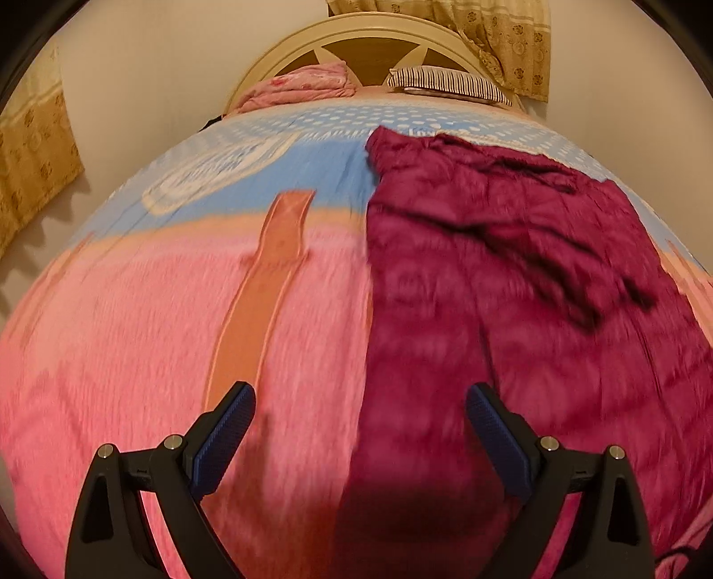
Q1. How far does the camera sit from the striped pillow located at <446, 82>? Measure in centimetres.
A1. ~103.8 centimetres

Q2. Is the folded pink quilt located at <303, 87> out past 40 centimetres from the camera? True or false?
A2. True

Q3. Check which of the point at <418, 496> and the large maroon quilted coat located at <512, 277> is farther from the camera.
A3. The large maroon quilted coat located at <512, 277>

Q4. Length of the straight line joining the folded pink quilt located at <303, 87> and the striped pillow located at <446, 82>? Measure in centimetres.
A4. ~69.9 centimetres

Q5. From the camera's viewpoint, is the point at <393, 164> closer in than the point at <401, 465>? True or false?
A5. False

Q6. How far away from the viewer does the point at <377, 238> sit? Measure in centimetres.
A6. ~21.1 centimetres

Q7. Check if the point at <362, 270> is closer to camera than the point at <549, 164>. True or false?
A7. True

